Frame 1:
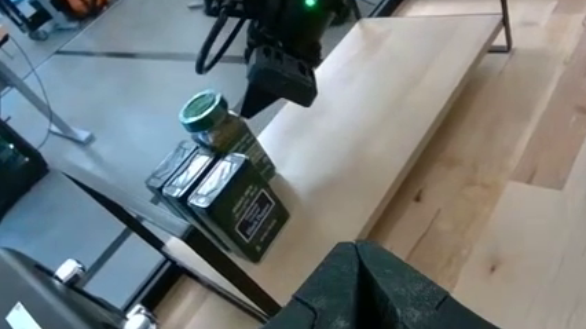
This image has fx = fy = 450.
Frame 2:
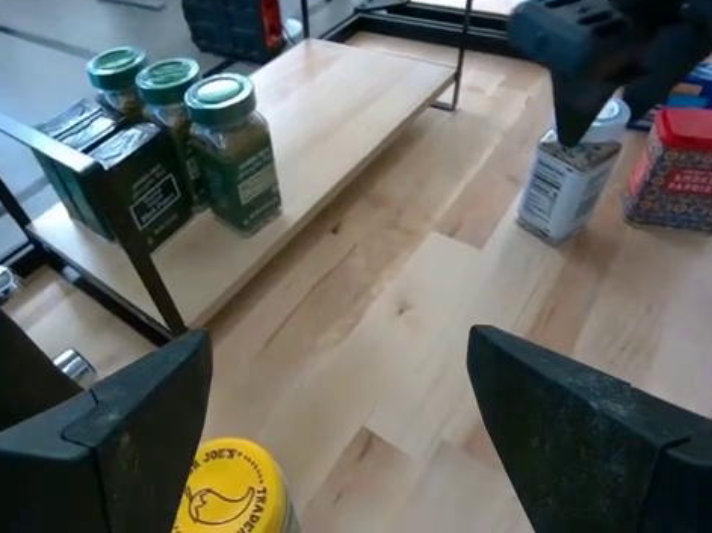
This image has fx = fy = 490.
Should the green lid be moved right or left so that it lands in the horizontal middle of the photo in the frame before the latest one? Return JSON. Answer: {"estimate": "right"}
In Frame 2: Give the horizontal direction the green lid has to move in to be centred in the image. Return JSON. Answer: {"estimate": "right"}
